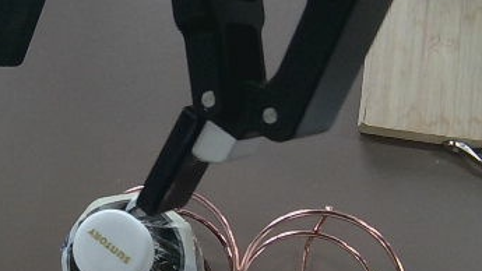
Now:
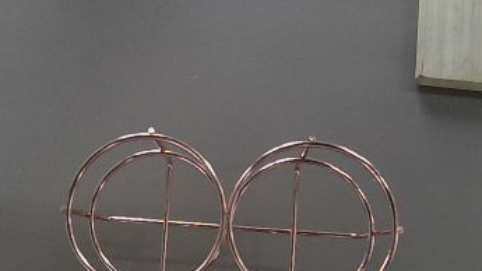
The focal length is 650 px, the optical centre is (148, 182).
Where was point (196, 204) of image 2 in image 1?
hidden
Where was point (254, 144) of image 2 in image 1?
hidden
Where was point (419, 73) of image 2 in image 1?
[362, 121]
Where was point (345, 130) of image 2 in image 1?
[281, 179]
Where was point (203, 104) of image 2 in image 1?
[129, 143]
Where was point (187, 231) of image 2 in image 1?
out of view
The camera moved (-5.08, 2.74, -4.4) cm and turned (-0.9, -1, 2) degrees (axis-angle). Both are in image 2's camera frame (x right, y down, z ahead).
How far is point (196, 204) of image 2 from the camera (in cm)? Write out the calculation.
Match in image 1: hidden, so can't triangulate
Depth by eye: about 50.8 cm
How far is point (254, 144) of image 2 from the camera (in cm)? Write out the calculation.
Match in image 1: hidden, so can't triangulate
Depth by eye: about 51.4 cm
